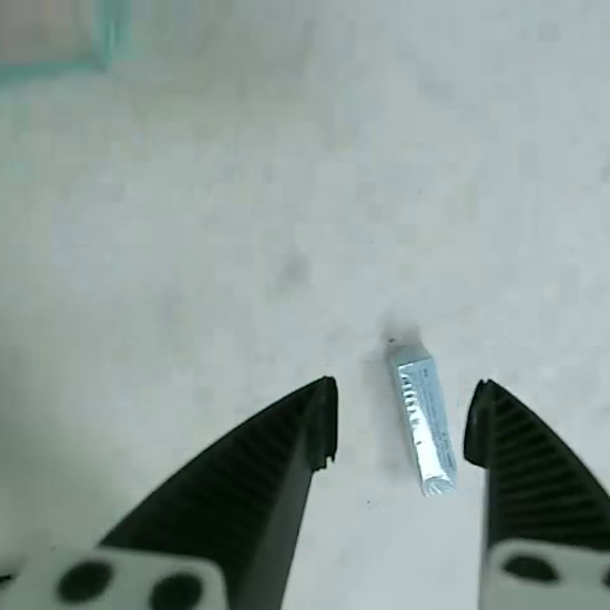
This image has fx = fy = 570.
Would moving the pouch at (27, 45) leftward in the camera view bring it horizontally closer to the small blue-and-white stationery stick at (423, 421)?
no
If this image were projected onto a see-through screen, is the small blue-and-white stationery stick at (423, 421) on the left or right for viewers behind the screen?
left
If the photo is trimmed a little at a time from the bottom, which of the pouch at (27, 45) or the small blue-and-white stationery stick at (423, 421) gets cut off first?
the small blue-and-white stationery stick
